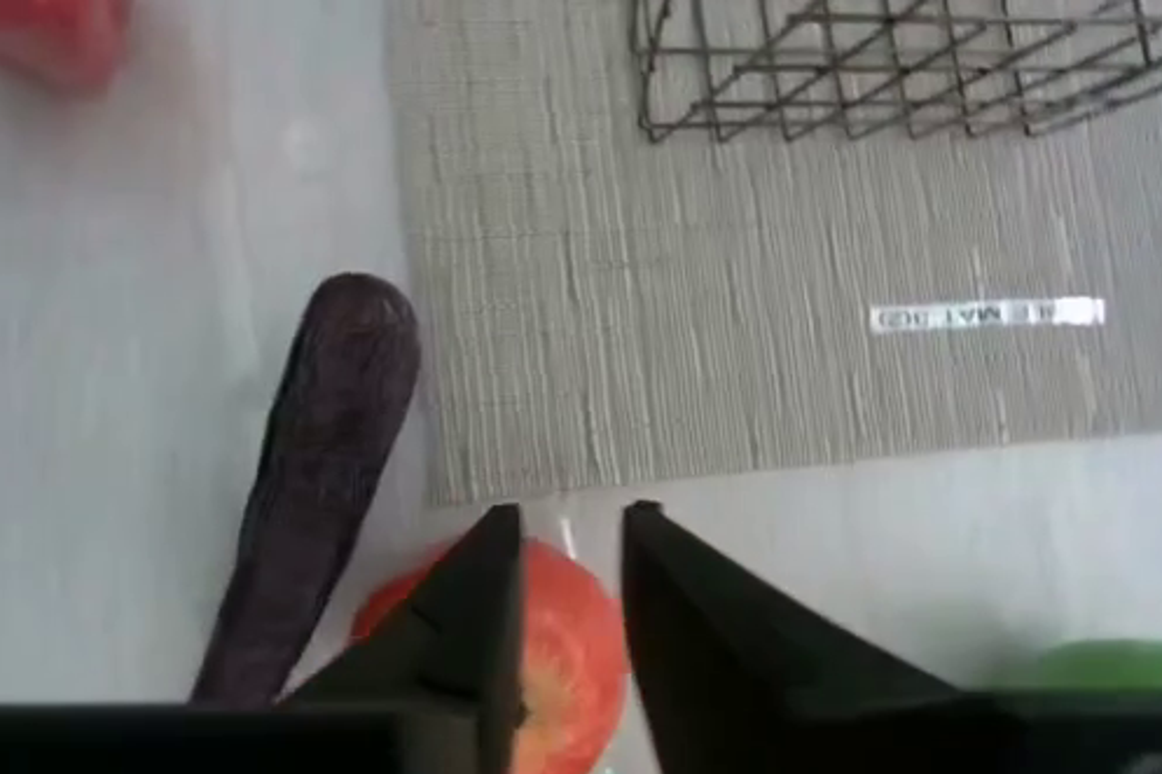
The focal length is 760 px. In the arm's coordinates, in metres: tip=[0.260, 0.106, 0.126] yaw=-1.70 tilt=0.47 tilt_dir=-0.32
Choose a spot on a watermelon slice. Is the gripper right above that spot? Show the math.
Watermelon slice: at (54, 38)
Where the gripper would land: (508, 513)
Gap right in the picture ≈ -0.126 m
Gap up in the picture ≈ 0.128 m
Picture right, in the arm's axes = (cos(yaw), sin(yaw)) = (cos(-1.70), sin(-1.70)) = (-0.129, -0.992)
Picture up, in the arm's axes = (-sin(yaw), cos(yaw)) = (0.992, -0.129)
Move = gap right * picture right + gap up * picture up = -0.126 * (-0.129, -0.992) + 0.128 * (0.992, -0.129) = (0.143, 0.108) m
New position = tip + move = (0.260, 0.106) + (0.143, 0.108) = (0.403, 0.214) m
Length of the move = sqrt(0.143^2 + 0.108^2) = 0.179 m
Lined up (within 0.02 m)? 0.179 >= 0.02, so no
